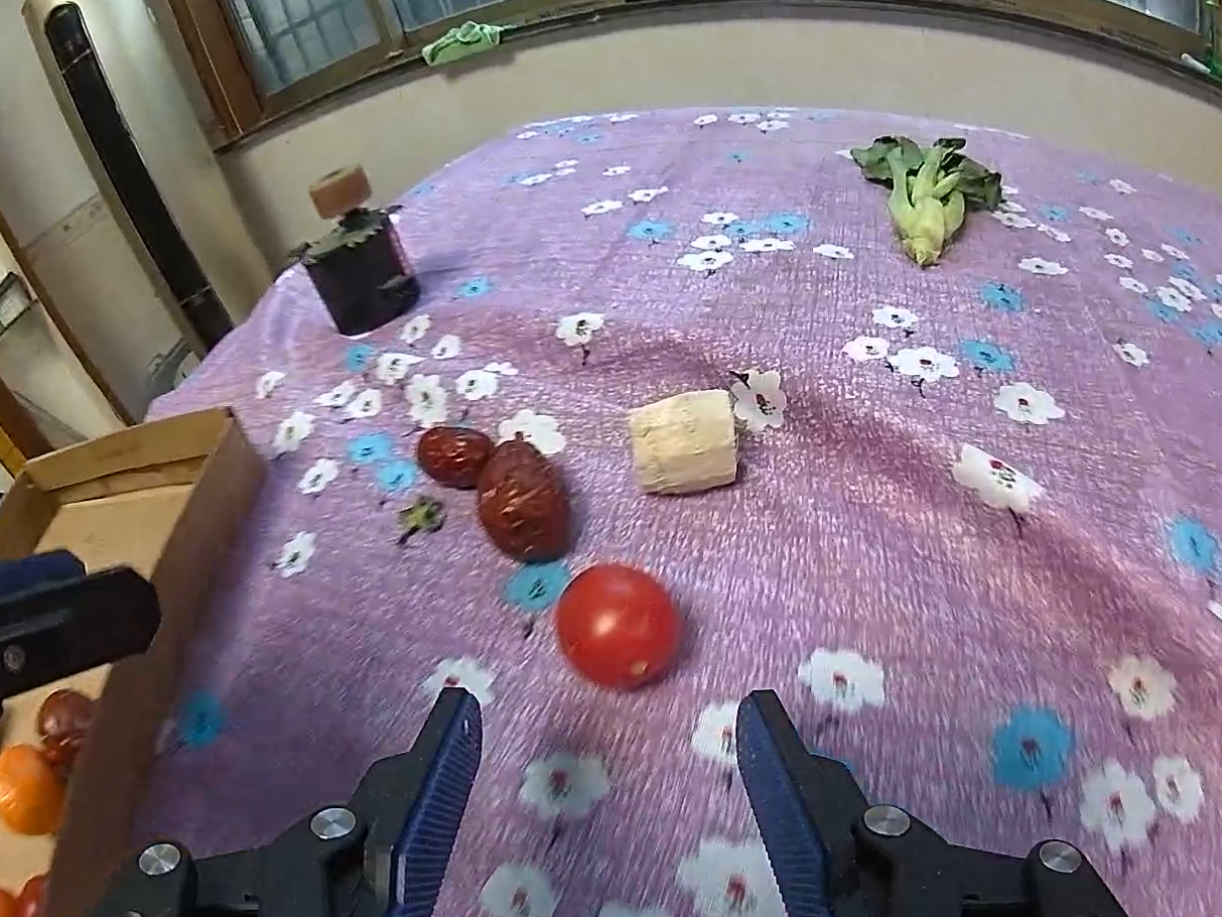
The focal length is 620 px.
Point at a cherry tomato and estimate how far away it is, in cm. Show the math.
Pixel: (620, 629)
Edges: (586, 569), (647, 681)
Size in the image = sqrt((647 - 586)^2 + (681 - 569)^2) = 128 px
True size ≈ 3.0 cm
Depth = focal length * true size / size in the image = 620 * 3.0 / 128 = 14.5 cm
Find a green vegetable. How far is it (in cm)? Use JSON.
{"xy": [933, 182], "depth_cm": 26.7}
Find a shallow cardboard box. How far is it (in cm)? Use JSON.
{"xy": [155, 497], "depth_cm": 25.8}
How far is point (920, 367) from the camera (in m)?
0.206
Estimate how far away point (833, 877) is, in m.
0.069
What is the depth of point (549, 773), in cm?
14.5
